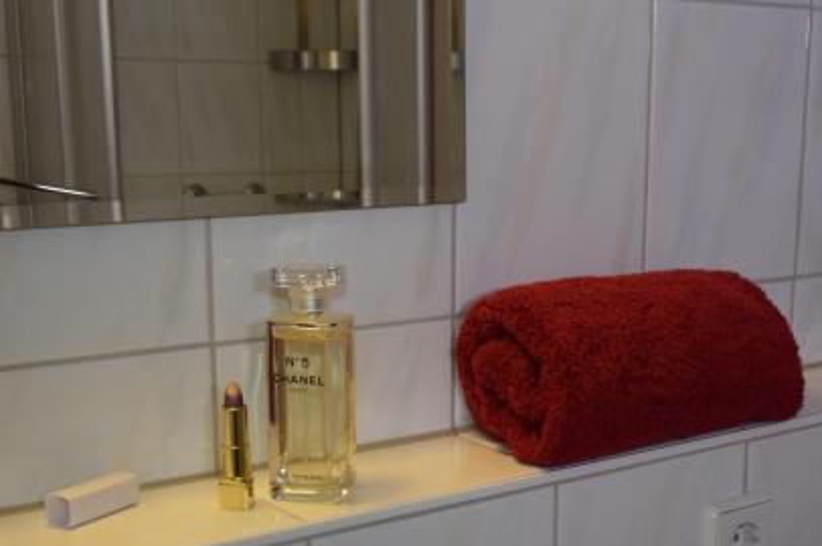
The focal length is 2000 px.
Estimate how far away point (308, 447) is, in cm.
140.6
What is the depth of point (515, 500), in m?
1.440
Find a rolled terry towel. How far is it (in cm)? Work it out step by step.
Pixel: (626, 360)
Opposite edges: (460, 377), (796, 348)
Apparent size = √((796 − 460)² + (377 − 348)²) = 337 px
Real size ≈ 25.1 cm
Depth = focal length × real size ÷ apparent size = 2000 × 25.1 ÷ 337 = 149.0 cm
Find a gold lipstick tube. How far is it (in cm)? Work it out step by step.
Pixel: (235, 458)
Opposite edges: (227, 395), (235, 508)
Apparent size = √((235 − 227)² + (508 − 395)²) = 113 px
Real size ≈ 7.8 cm
Depth = focal length × real size ÷ apparent size = 2000 × 7.8 ÷ 113 = 138.1 cm
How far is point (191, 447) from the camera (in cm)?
142.5
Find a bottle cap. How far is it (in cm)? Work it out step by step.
Pixel: (308, 286)
Opposite edges: (274, 286), (343, 284)
Apparent size = √((343 − 274)² + (286 − 284)²) = 69 px
Real size ≈ 4.8 cm
Depth = focal length × real size ÷ apparent size = 2000 × 4.8 ÷ 69 = 139.1 cm
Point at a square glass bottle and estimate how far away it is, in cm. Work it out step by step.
Pixel: (310, 389)
Opposite edges: (308, 265), (312, 500)
Apparent size = √((312 − 308)² + (500 − 265)²) = 235 px
Real size ≈ 16.5 cm
Depth = focal length × real size ÷ apparent size = 2000 × 16.5 ÷ 235 = 140.4 cm
